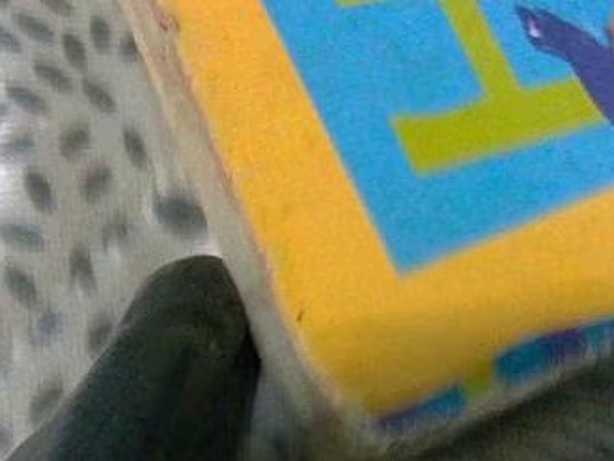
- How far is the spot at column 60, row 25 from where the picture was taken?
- The camera is 108 millimetres from the spot at column 60, row 25.
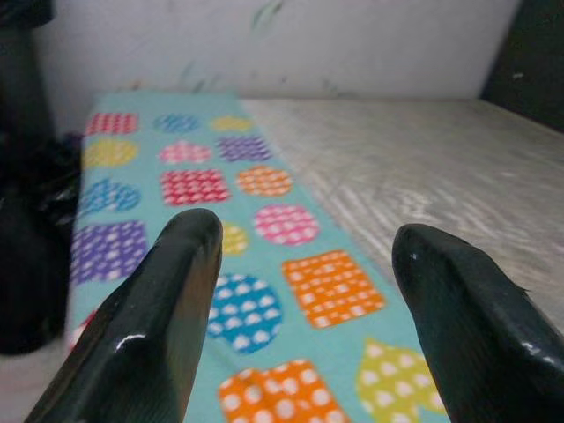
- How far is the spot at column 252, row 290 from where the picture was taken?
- The camera is 558 millimetres from the spot at column 252, row 290.
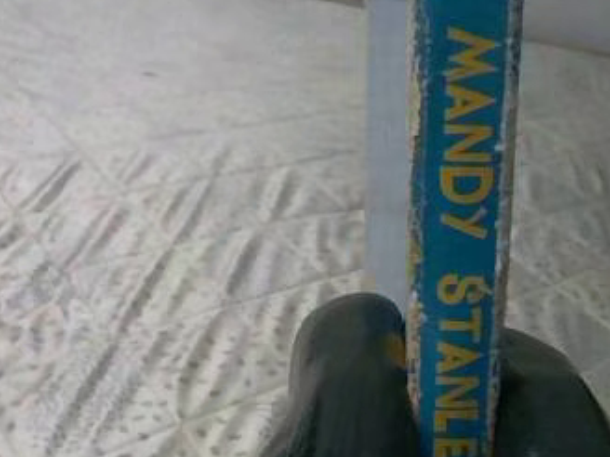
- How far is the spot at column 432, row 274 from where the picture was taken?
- The camera is 66 millimetres from the spot at column 432, row 274.
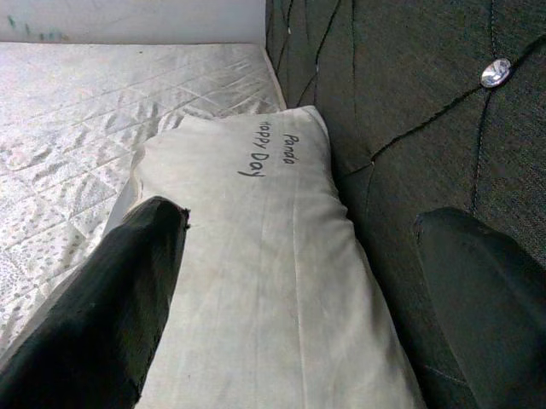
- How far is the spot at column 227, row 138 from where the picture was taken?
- The camera is 482 millimetres from the spot at column 227, row 138.
